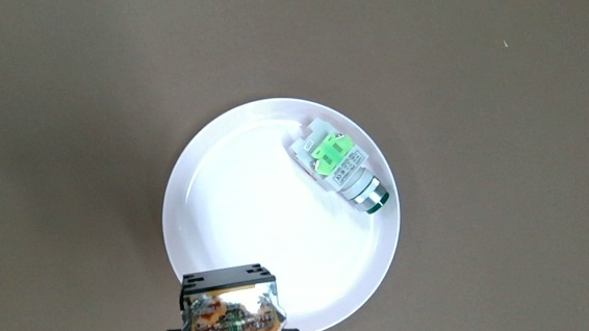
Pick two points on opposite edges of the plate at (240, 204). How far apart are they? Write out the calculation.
Actual size ≈ 18.3 cm
Edge pixels: (178, 160), (393, 255)
Size in pixels = √((393 − 178)² + (255 − 160)²) = 235 px
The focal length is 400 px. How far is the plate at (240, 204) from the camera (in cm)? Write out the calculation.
Distance = focal length × actual size / size in pixels = 400 × 18.3 / 235 = 31.1 cm
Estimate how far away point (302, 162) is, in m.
0.307
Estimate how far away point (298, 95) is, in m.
0.326
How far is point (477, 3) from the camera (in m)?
0.341
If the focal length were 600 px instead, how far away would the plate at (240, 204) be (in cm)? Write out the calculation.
Distance = focal length × actual size / size in pixels = 600 × 18.3 / 235 = 46.7 cm
